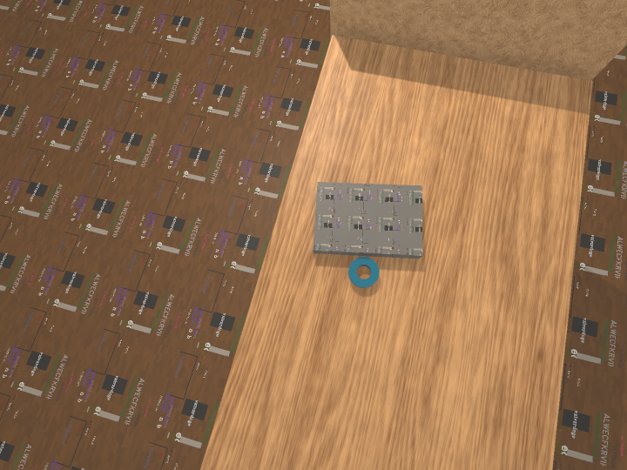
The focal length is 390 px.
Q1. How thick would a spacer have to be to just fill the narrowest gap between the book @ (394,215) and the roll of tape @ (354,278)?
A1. Roughly 6 mm

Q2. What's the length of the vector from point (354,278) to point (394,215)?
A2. Roughly 165 mm

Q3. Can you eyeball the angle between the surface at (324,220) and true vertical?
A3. Roughly 90°

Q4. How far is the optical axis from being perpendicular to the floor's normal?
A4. Roughly 75°

